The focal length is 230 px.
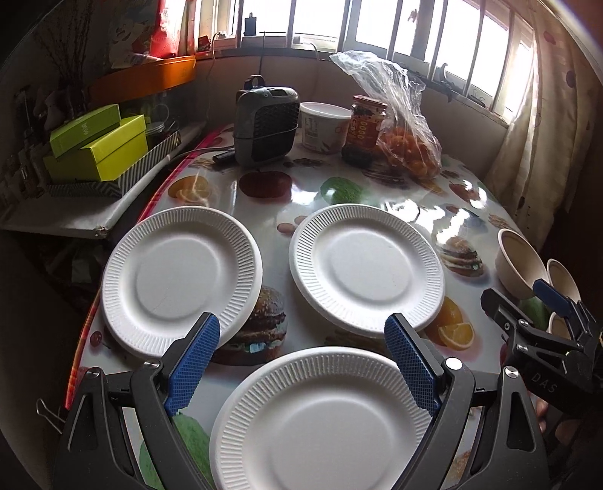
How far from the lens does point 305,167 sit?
0.384 meters

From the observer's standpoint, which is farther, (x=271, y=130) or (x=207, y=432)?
(x=271, y=130)

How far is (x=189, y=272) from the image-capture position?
0.211 m

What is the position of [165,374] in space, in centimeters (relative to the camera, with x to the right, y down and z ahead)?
(-4.6, 4.2, 6.2)

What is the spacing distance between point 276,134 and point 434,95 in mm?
534

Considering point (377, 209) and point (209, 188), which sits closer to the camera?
point (377, 209)

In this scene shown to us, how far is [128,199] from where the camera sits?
1.008 ft

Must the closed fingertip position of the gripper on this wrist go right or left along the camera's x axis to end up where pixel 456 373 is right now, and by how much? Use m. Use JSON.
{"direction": "right", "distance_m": 0.054}

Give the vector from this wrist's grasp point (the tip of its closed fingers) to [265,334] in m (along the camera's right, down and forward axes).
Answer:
(-0.029, 0.035, 0.057)

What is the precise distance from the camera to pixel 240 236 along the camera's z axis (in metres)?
0.234

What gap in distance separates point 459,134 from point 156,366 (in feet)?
2.841

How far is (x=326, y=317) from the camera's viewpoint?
18.6 centimetres

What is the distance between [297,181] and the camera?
1.143 feet

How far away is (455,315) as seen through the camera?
0.211 m

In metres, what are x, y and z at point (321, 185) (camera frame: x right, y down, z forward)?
(0.033, -0.105, 0.347)

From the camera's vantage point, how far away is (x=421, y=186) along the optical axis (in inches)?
15.86

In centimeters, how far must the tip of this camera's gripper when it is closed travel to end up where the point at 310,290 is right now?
7.2

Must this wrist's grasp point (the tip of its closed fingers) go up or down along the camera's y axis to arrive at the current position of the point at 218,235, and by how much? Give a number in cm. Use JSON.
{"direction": "up", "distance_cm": 5.4}

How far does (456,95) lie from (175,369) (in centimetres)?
84.4

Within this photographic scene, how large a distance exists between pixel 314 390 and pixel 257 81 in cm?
42.1

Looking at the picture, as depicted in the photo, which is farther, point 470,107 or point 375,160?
point 470,107

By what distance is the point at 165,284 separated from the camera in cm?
19.9

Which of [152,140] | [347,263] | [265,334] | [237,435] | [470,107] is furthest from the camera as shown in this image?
[470,107]

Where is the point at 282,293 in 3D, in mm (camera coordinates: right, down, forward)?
(-17, 38, 216)

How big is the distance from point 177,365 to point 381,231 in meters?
0.262

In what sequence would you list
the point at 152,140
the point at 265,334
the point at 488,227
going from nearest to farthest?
the point at 265,334 < the point at 488,227 < the point at 152,140

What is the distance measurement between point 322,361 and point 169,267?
17.3 centimetres
